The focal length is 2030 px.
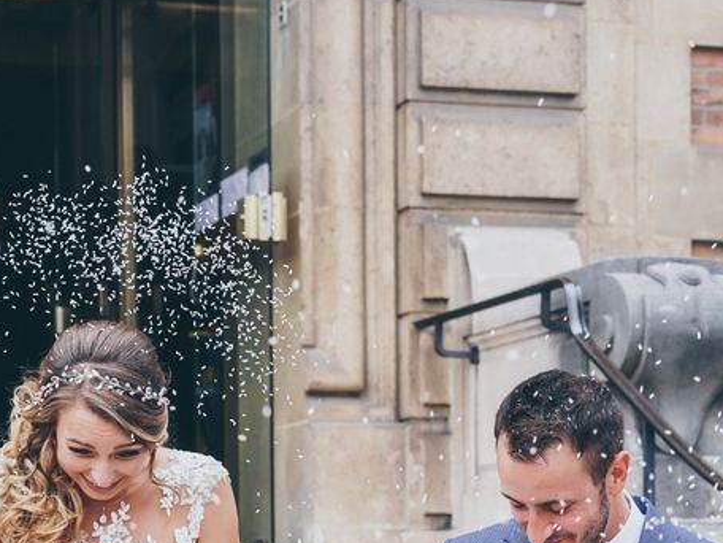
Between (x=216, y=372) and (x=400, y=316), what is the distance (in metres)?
0.93

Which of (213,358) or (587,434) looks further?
(213,358)

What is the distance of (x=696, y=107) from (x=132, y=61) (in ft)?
10.0

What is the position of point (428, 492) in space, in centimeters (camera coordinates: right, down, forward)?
(30, 99, 910)

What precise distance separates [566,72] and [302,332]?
5.68 feet

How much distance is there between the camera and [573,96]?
946 cm

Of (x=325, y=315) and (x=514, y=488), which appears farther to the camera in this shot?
(x=325, y=315)

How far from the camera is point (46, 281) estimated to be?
10.5m

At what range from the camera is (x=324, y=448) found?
8.94 m

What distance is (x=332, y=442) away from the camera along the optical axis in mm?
8963

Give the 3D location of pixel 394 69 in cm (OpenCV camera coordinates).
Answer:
(15, -92, 927)

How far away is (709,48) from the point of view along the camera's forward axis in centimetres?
972

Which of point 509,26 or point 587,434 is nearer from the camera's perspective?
point 587,434

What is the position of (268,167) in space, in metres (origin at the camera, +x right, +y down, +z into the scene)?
(-0.42, -0.47, 9.26)

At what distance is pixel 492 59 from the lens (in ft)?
30.5

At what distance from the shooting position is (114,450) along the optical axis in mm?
4298

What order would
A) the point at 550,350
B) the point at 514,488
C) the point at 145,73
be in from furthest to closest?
1. the point at 145,73
2. the point at 550,350
3. the point at 514,488

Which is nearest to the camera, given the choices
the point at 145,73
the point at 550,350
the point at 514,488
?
the point at 514,488

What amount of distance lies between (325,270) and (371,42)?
1.06 meters

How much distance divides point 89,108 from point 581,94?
9.99 ft

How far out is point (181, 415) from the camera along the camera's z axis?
9685 mm

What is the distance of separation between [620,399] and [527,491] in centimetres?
459

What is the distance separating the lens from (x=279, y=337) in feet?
30.1
